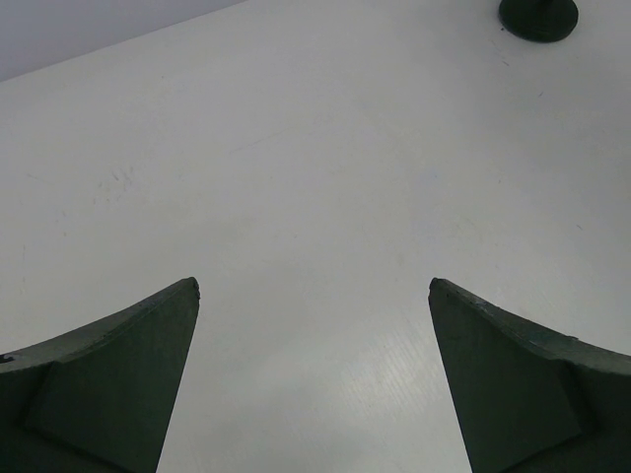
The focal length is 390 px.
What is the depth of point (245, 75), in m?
0.527
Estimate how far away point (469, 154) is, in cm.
47.7
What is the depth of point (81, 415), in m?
0.077
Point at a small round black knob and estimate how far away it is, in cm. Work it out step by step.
Pixel: (535, 20)
Edge pixels: (501, 21), (577, 21)
Span in pixels = 577 − 501 = 76 px
True span ≈ 10.9 cm
Depth = focal length × true span ÷ span in pixels = 390 × 10.9 ÷ 76 = 55.9 cm
